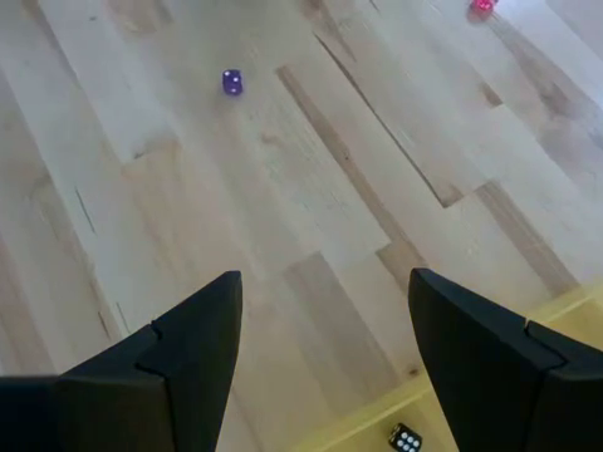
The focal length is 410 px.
Query: What's the depth of the spot at pixel (412, 339) in this frame in centimetres? No need to be exact. Answer in a sentence.
Result: It's roughly 25 cm from the lens.
Query: Could you estimate how far the spot at pixel (376, 55) is from the camera in centimetres? No need to be exact. Answer in a sentence.
Result: It's about 31 cm away.
Query: How far is the spot at pixel (244, 349) from where the picture was taken in centimetres? No need to be exact. Answer in a sentence.
Result: It's roughly 25 cm from the lens.
Query: Estimate how far the spot at pixel (452, 245) lies from the spot at pixel (376, 55) in the physical scene. (Unit: centimetres) No need to be exact. Answer in a sentence.
Result: I get 16 cm.
